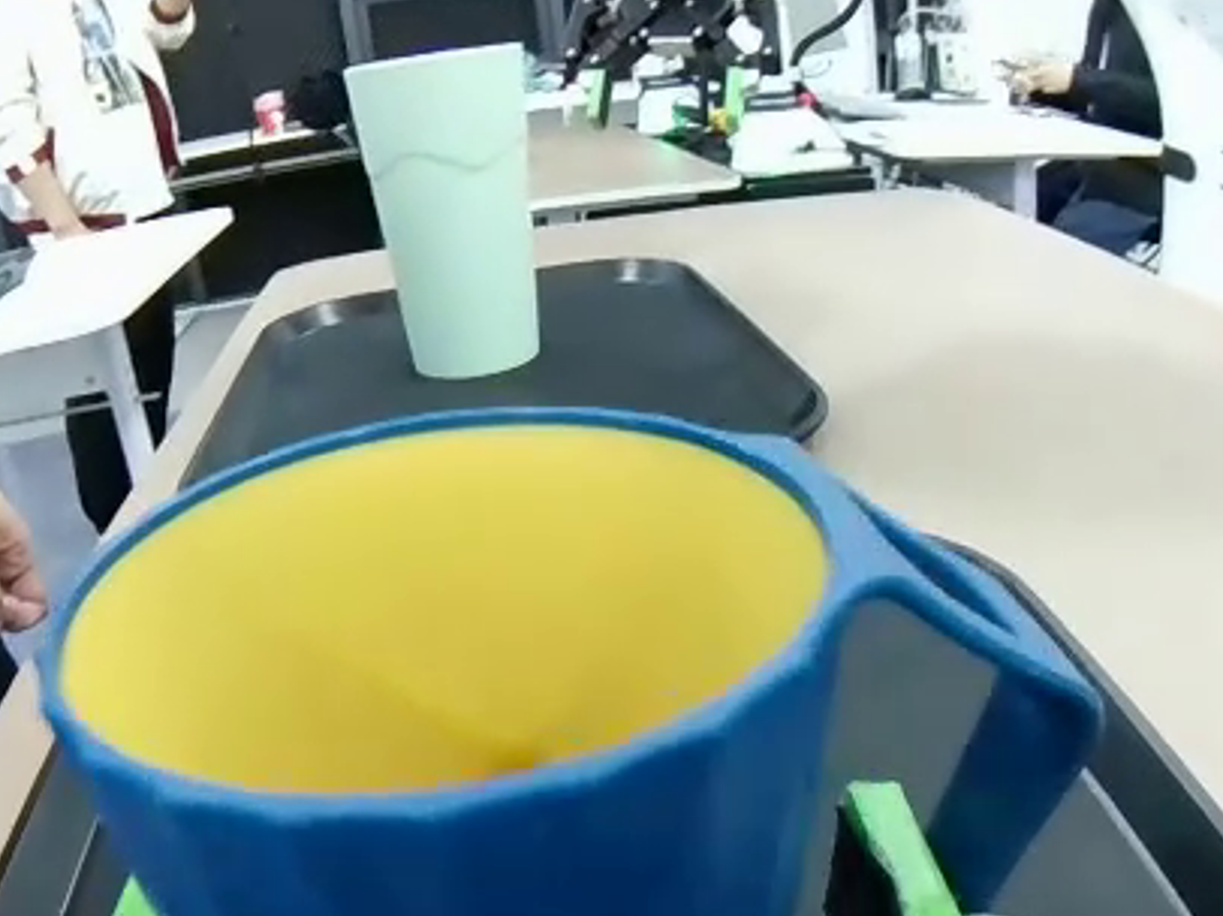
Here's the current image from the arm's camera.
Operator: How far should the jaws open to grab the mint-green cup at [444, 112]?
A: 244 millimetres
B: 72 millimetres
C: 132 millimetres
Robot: B
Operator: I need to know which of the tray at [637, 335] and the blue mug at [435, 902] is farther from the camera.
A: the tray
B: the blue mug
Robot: A
